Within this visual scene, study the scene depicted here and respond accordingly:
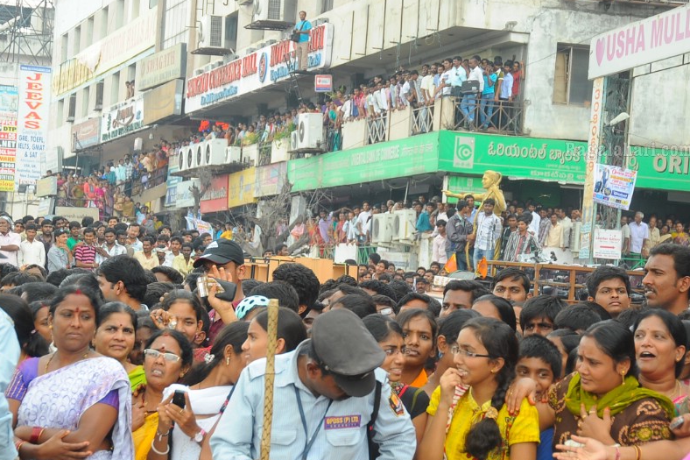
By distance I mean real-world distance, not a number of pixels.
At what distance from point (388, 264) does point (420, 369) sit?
13296 mm

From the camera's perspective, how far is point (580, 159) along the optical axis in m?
25.6

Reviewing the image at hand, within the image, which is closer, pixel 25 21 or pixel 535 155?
pixel 535 155

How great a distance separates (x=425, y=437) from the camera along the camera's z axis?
16.3ft

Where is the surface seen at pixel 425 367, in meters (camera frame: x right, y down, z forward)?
(0.46, 0.78, 6.60)

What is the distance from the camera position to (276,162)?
32.8 m

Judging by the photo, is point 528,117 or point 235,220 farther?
point 235,220

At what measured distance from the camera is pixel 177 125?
42.4m

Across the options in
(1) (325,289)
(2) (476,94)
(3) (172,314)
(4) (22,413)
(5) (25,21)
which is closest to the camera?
(4) (22,413)

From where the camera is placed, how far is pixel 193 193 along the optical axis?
3684 centimetres

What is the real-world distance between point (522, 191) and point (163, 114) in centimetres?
1761

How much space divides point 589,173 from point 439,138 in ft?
15.2

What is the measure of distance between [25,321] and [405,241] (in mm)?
19066

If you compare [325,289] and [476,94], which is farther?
[476,94]

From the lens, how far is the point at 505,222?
72.1 feet

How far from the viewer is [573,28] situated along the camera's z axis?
26.1 meters

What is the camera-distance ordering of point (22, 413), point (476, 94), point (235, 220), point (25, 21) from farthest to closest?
point (25, 21) → point (235, 220) → point (476, 94) → point (22, 413)

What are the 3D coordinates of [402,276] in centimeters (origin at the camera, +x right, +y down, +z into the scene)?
(94, 76, 1908)

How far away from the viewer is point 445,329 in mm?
6023

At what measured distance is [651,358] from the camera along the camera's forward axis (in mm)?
5205

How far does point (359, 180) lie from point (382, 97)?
2116 millimetres

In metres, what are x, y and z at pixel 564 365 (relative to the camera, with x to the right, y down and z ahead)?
(1.14, 0.71, 6.03)

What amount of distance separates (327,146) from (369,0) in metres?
3.86
